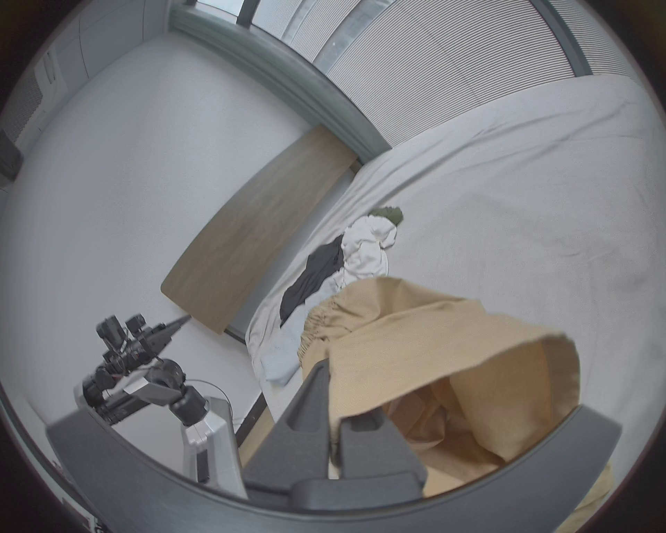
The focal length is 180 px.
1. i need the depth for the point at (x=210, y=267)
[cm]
79.7 cm.
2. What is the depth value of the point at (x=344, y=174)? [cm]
131.4 cm.
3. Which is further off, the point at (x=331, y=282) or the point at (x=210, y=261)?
The point at (x=210, y=261).
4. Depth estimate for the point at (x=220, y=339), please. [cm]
88.2 cm.
